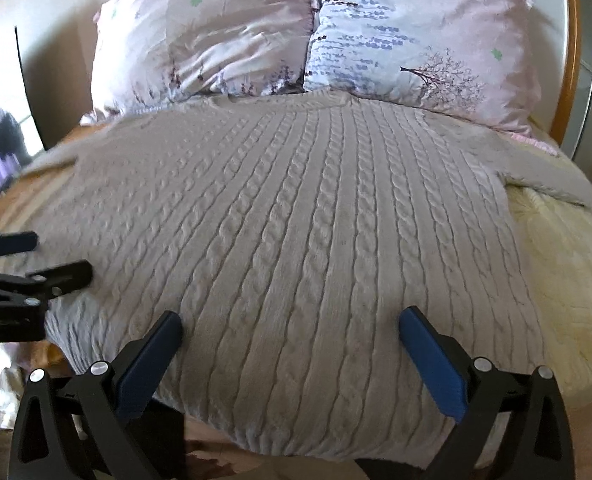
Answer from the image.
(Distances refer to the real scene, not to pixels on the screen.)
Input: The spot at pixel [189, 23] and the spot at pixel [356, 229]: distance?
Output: 46.5 cm
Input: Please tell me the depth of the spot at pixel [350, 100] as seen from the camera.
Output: 33.2 cm
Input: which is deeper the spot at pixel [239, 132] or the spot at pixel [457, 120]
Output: The spot at pixel [457, 120]
